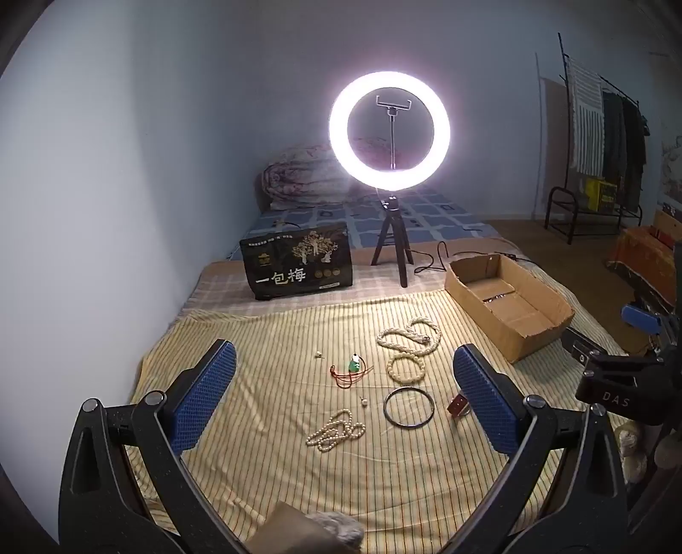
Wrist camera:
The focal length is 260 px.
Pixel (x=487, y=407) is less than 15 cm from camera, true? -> yes
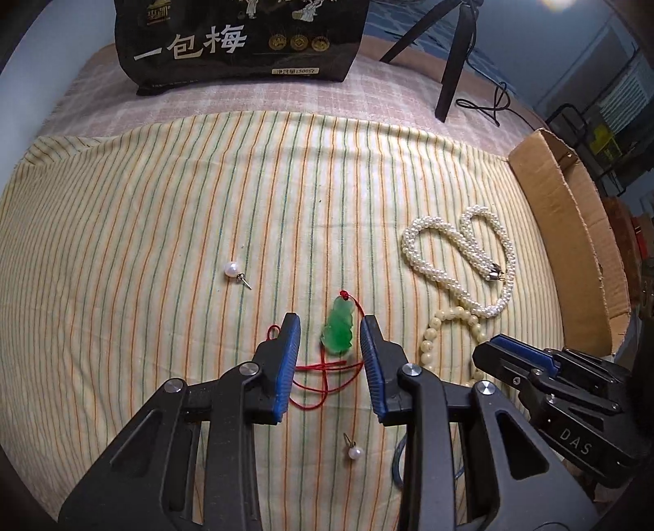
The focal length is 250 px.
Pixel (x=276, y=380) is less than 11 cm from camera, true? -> yes
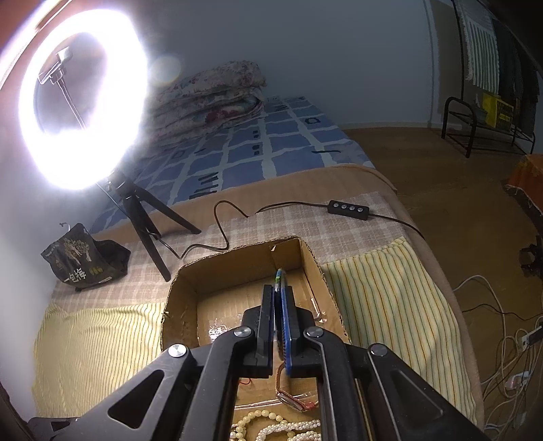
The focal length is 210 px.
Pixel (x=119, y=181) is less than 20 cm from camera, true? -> no
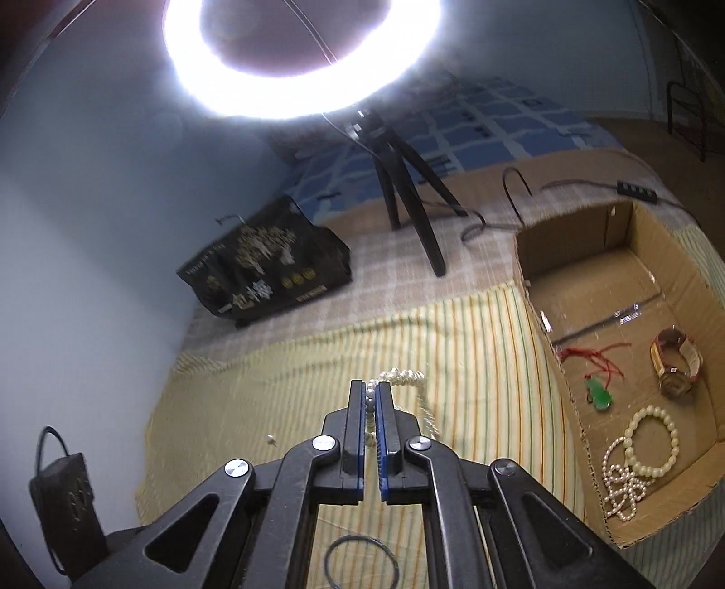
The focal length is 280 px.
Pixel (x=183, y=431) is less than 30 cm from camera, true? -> no
